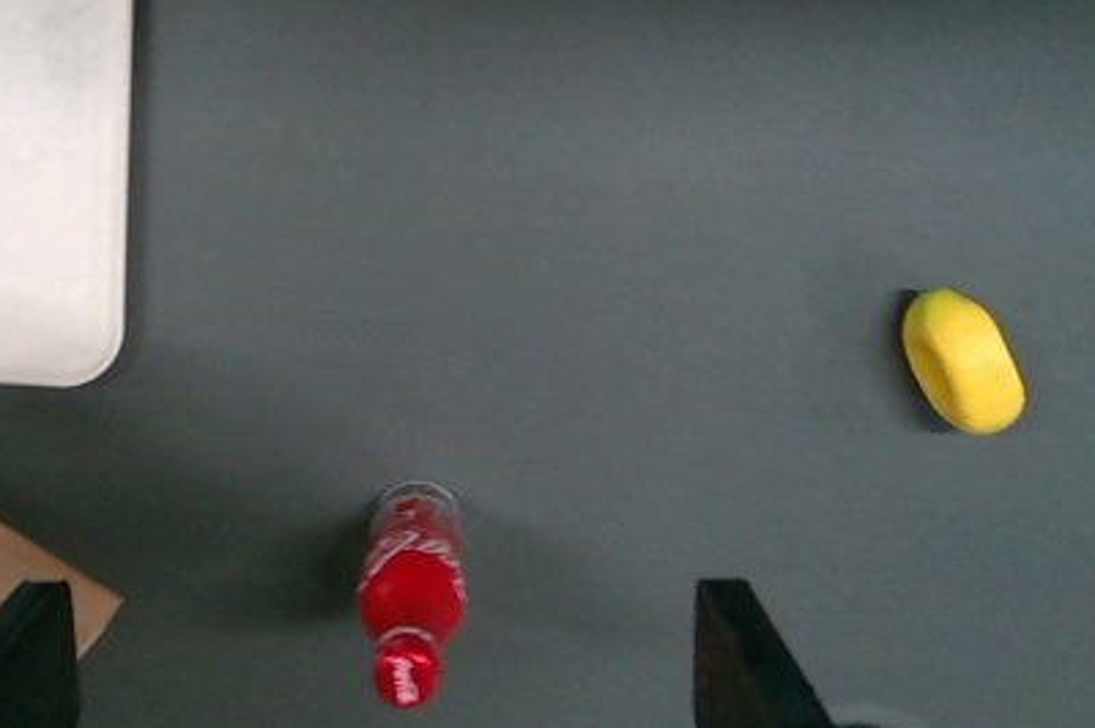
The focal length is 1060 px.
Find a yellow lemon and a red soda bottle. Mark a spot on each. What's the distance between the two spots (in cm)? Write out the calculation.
Yellow lemon: at (959, 359), depth: about 56.8 cm
Red soda bottle: at (411, 578), depth: about 50.4 cm
Offset in the image plane: about 31.0 cm
Depth offset = 56.8 - 50.4 = 6.4 cm
Straight-line distance = sqrt(offset in the image plane^2 + depth offset^2) = sqrt(31.0^2 + 6.4^2) = 31.7 cm
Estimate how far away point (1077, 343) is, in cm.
62.0
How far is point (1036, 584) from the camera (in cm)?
63.4
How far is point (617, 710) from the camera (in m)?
0.641
